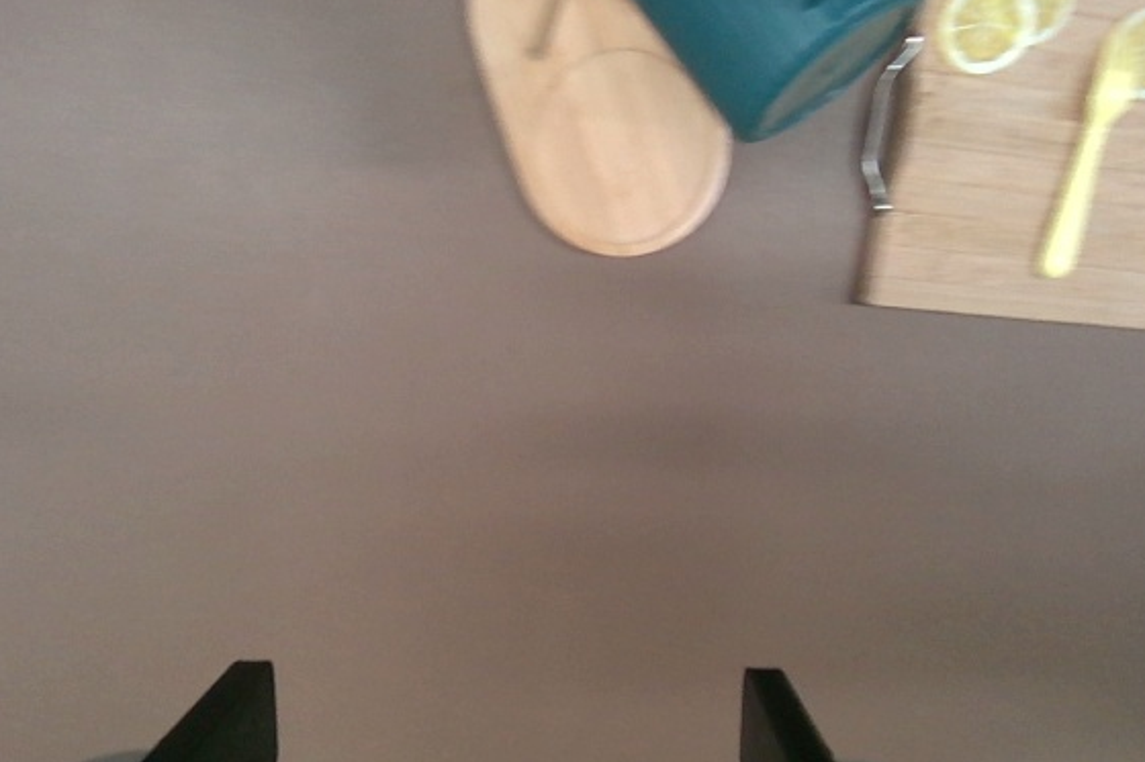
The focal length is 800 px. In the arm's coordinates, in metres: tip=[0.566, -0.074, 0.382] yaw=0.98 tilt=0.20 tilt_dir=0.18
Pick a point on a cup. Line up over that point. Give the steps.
Cup: at (749, 7)
Where the gripper would land: (466, 377)
Offset right in the image ≈ 0.091 m
Offset up in the image ≈ 0.166 m
Image right, in the arm's axes = (cos(yaw), sin(yaw)) = (cos(0.98), sin(0.98)) = (0.557, 0.830)
Image up, in the arm's axes = (-sin(yaw), cos(yaw)) = (-0.830, 0.557)
Move = offset right * image right + offset up * image up = 0.091 * (0.557, 0.830) + 0.166 * (-0.830, 0.557) = (-0.087, 0.168) m
Target = tip + move = (0.566, -0.074) + (-0.087, 0.168) = (0.479, 0.094) m
Distance to move = sqrt((-0.087)^2 + 0.168^2) = 0.189 m
Lined up before the move (within 0.02 m)? 0.189 >= 0.02, so no
